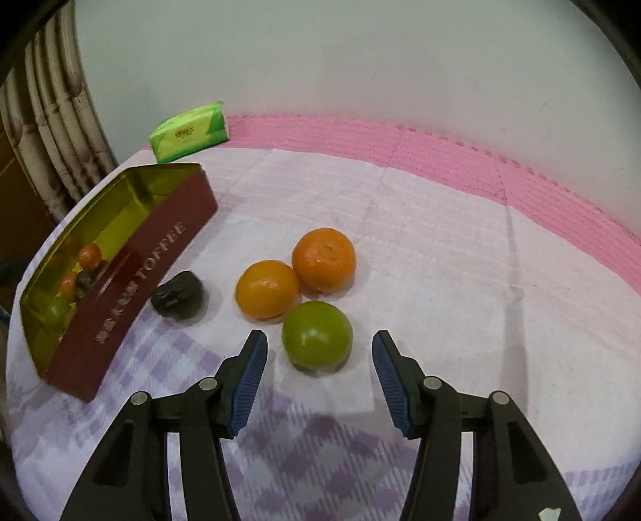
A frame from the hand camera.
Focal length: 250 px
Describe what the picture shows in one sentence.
Two black gripper fingers with blue pads reach toward two orange fruits, a round green one and a dark object on a cloth-covered table, beside a brown and gold toffee box holding a few small items.

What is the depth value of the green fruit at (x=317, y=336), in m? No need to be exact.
0.11 metres.

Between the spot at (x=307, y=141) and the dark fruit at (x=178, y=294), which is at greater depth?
The spot at (x=307, y=141).

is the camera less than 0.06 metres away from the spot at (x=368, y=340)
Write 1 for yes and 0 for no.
0

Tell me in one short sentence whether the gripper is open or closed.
The gripper is open.

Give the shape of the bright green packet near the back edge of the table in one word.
Rectangular

